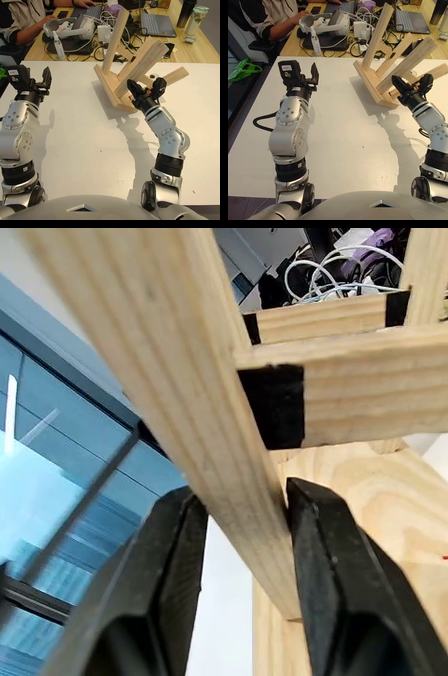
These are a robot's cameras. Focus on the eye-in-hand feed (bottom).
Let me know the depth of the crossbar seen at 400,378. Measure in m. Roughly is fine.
Approximately 0.06 meters.
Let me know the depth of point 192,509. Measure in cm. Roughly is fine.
Roughly 7 centimeters from the viewpoint.
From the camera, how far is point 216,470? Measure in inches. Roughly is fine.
The depth is 3 inches.
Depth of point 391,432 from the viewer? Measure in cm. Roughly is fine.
Roughly 7 centimeters.
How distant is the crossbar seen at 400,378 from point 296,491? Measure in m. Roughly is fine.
approx 0.04 meters
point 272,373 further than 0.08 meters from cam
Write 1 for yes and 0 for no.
0
